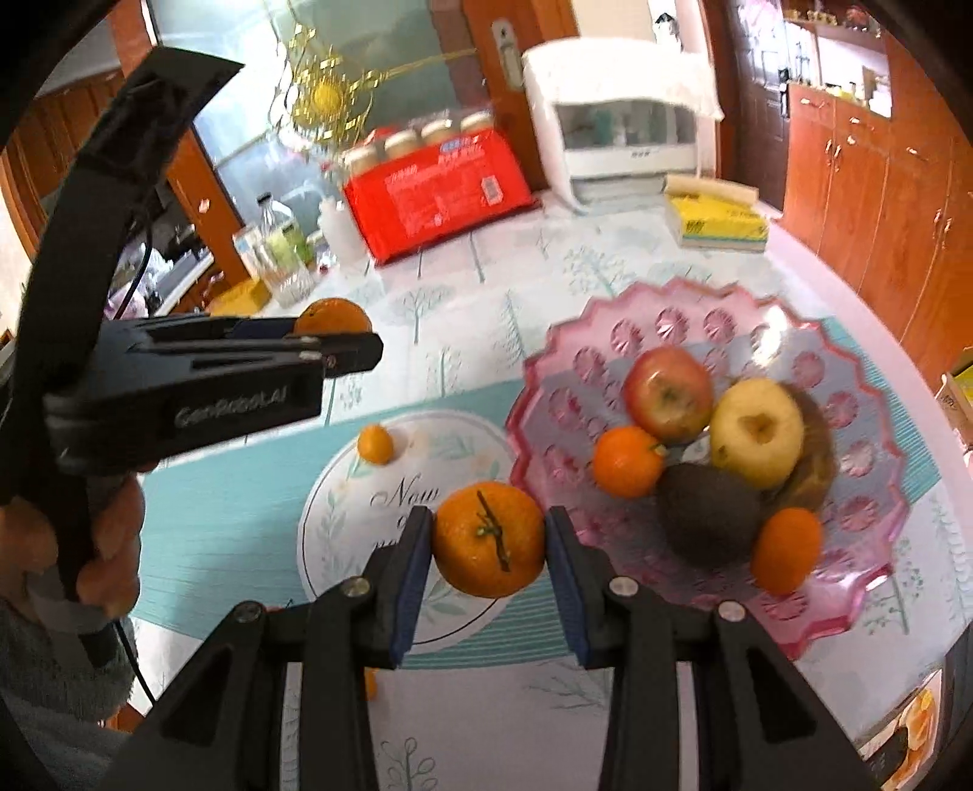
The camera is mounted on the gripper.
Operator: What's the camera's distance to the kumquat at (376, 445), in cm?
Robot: 29.3 cm
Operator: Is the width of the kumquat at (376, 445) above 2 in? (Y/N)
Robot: N
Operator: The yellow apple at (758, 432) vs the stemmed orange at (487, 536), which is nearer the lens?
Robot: the stemmed orange
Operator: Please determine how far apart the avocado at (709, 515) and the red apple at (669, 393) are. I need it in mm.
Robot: 84 mm
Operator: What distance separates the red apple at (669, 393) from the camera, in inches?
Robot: 8.4 in
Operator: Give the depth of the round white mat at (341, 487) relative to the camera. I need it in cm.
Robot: 30.3 cm
